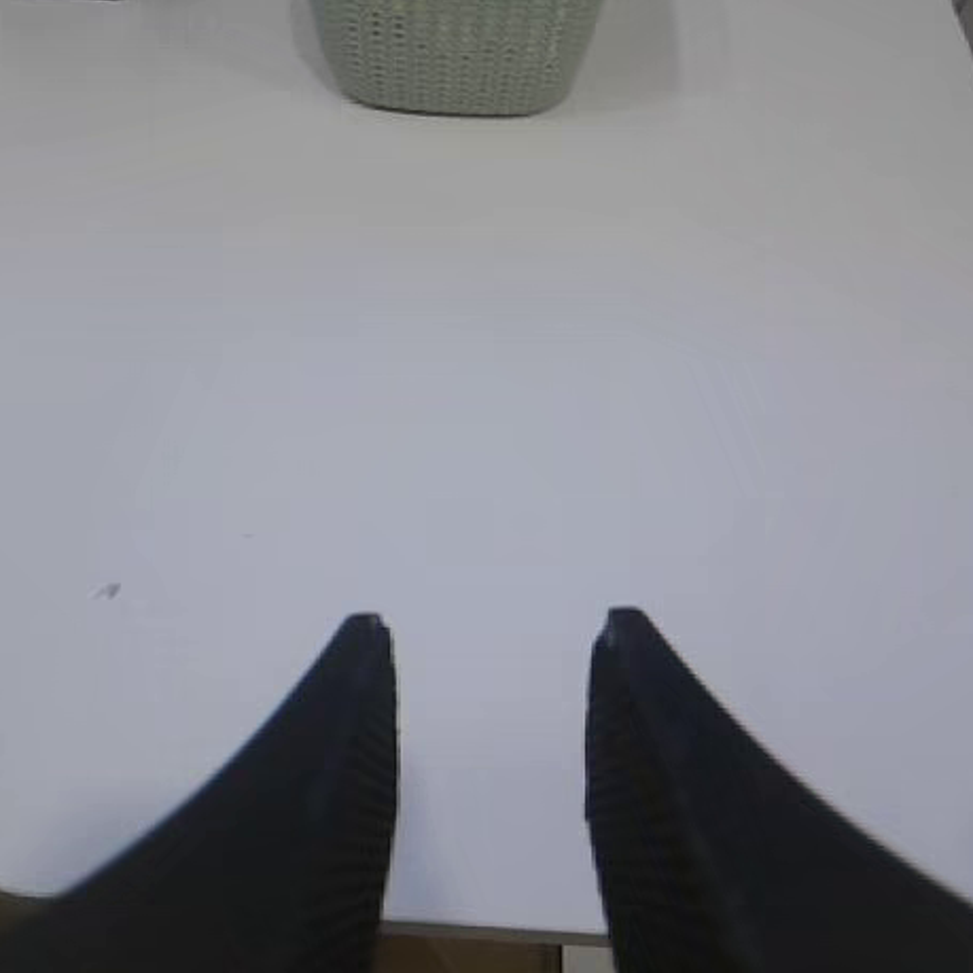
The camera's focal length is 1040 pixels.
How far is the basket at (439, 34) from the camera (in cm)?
49.5
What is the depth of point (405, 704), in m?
0.340
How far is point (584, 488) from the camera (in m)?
0.395
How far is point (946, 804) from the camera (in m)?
0.334
